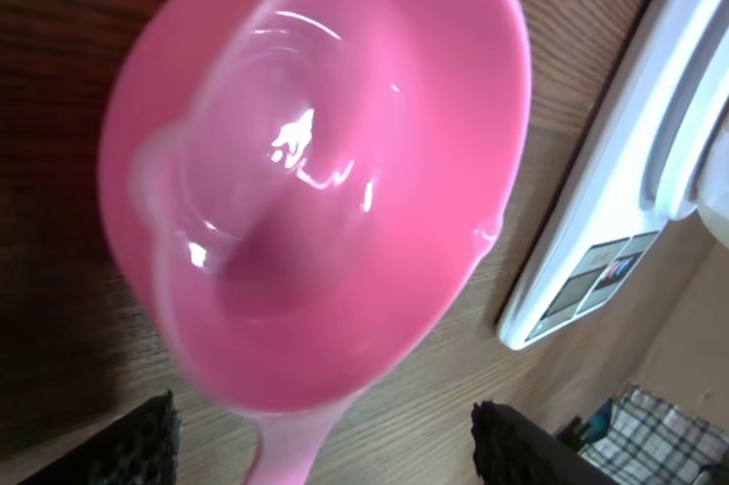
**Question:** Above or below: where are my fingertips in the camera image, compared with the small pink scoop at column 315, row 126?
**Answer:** below

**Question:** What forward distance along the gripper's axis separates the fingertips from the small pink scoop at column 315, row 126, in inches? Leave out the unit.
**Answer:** 0.9

